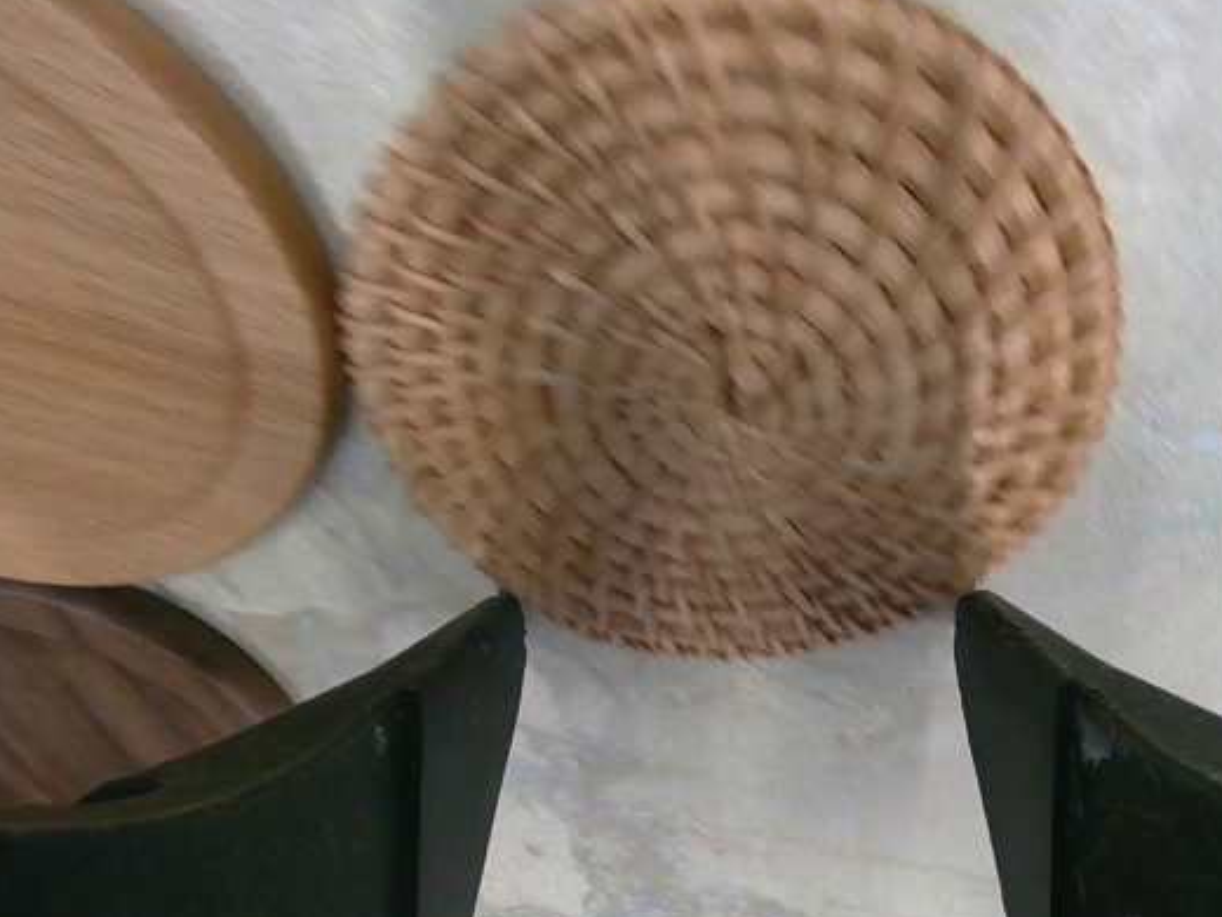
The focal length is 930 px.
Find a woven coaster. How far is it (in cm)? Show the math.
Pixel: (732, 297)
Edges: (378, 433), (1091, 185)
Size in pixels = √((1091 − 378)² + (433 − 185)²) = 755 px
Physical size ≈ 9.3 cm
Depth = focal length × physical size ÷ size in pixels = 930 × 9.3 ÷ 755 = 11.5 cm
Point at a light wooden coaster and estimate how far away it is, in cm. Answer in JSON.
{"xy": [156, 356], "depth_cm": 11.5}
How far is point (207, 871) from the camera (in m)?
0.063
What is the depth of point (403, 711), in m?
0.099
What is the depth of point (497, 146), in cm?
10.0
